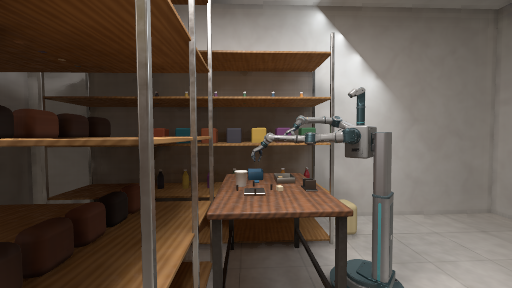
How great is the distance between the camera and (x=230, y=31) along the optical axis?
3085mm

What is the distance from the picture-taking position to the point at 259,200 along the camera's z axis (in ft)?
4.54

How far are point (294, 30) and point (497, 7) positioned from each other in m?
3.00

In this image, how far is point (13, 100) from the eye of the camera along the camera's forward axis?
2.81 meters

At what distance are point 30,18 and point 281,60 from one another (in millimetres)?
2080

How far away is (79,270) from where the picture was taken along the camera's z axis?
3.162ft

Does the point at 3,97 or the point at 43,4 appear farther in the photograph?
the point at 3,97

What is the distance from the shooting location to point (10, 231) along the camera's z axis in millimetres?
1366

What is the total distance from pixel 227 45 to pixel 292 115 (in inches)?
52.93

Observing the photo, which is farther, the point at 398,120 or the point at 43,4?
the point at 398,120

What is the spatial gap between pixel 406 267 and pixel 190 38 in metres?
2.56

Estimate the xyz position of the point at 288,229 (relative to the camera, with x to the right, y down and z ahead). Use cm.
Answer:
(39.6, 104.1, 267.6)

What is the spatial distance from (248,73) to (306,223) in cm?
213.6

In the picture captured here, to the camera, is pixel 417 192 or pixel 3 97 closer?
pixel 3 97

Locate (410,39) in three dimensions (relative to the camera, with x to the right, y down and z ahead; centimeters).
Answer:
(225.4, -152.5, 320.5)

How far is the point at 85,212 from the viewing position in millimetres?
1182

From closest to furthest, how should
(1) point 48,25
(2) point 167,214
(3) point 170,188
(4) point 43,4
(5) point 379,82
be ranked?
1. (4) point 43,4
2. (1) point 48,25
3. (2) point 167,214
4. (3) point 170,188
5. (5) point 379,82

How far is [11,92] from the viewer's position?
2782mm

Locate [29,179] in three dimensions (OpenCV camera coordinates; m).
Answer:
(-3.097, 0.485, 3.004)

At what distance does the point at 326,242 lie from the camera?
2.47 meters

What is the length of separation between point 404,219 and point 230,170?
2568 millimetres

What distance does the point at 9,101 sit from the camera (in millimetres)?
2758

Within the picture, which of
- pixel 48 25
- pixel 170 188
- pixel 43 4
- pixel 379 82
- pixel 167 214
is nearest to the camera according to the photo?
pixel 43 4
